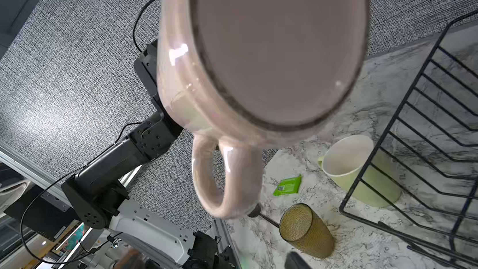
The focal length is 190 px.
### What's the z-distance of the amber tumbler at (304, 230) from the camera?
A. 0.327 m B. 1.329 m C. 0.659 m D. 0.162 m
A

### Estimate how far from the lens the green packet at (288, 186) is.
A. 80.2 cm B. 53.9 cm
B

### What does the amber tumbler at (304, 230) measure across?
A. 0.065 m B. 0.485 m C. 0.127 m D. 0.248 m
A

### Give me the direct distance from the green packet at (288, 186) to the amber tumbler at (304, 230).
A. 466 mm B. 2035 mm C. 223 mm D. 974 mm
C

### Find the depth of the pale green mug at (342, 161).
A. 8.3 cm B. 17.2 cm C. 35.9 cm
C

